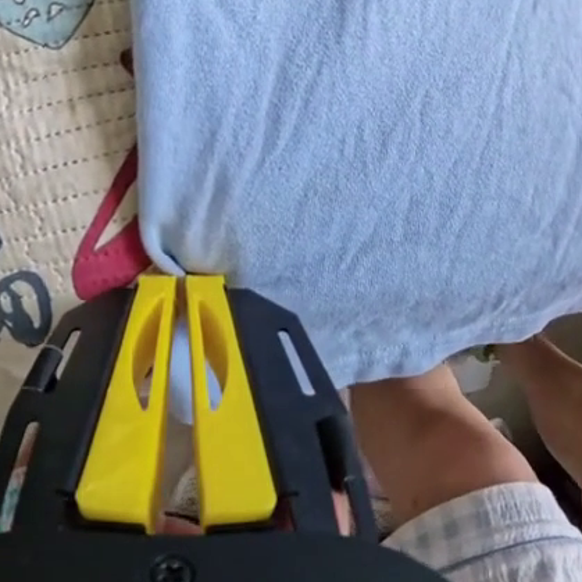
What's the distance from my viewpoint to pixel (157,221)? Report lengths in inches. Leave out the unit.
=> 5
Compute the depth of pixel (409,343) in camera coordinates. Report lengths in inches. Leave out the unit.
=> 8
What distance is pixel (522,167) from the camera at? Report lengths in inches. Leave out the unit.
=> 7
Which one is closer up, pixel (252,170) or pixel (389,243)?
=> pixel (252,170)
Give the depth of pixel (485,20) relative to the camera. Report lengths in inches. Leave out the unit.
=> 6
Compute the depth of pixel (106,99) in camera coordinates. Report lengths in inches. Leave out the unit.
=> 6
